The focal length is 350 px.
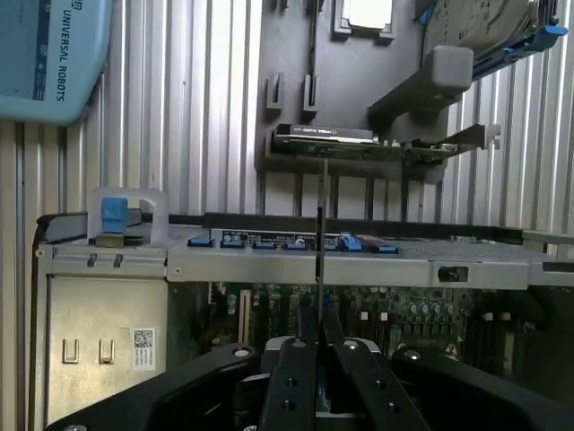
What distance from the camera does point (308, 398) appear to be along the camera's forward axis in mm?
79

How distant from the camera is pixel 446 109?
382 mm

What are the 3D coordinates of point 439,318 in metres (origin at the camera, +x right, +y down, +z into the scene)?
(0.167, 0.107, 0.381)

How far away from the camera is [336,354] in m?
0.104

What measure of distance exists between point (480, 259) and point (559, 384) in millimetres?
204

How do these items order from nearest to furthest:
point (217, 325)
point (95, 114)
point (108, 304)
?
point (108, 304)
point (217, 325)
point (95, 114)

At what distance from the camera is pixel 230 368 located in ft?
0.313

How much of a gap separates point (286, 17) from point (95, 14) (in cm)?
17.9

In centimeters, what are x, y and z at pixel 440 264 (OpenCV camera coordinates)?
(9.6, 2.8, 21.9)

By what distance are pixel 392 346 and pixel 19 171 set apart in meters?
0.422

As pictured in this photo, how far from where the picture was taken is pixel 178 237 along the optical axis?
263mm

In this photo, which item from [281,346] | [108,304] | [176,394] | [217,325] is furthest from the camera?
[217,325]

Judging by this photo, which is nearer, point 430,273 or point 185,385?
point 185,385

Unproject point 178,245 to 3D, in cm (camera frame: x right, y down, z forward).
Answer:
(-6.9, 1.7, 22.5)

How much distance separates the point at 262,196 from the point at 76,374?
0.228 metres

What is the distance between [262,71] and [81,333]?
0.940 ft

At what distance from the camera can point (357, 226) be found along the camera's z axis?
0.368 metres

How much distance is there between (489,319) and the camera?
0.368m

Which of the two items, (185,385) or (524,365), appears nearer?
(185,385)

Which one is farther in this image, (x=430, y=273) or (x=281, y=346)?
(x=430, y=273)

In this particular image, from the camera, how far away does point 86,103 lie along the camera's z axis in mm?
323

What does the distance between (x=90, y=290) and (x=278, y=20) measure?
0.310 metres

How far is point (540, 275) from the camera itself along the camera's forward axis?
0.798ft
